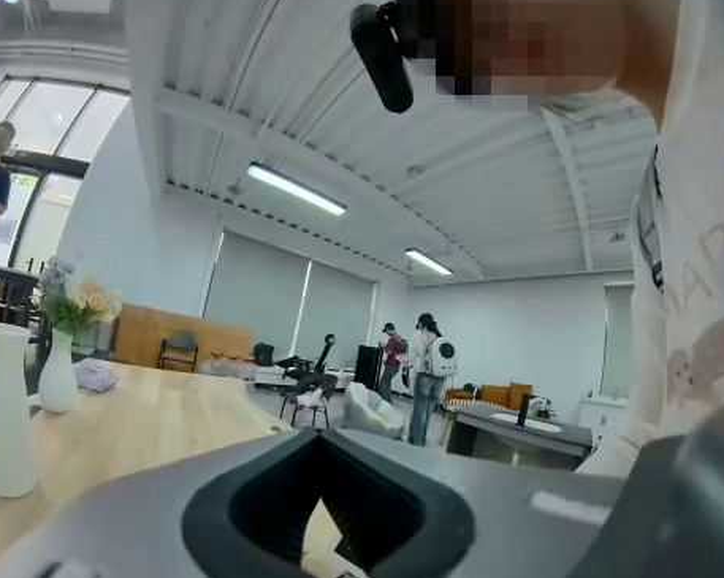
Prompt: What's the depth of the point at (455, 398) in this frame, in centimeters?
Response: ~398.6 centimeters

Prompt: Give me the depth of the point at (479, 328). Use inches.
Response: ~180.1 inches

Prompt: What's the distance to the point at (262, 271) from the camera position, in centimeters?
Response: ~389.9 centimeters

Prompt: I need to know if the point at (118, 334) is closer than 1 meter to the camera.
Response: Nope

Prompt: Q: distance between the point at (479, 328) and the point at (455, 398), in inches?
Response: ~56.3 inches

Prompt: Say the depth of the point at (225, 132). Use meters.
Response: ~1.772 meters

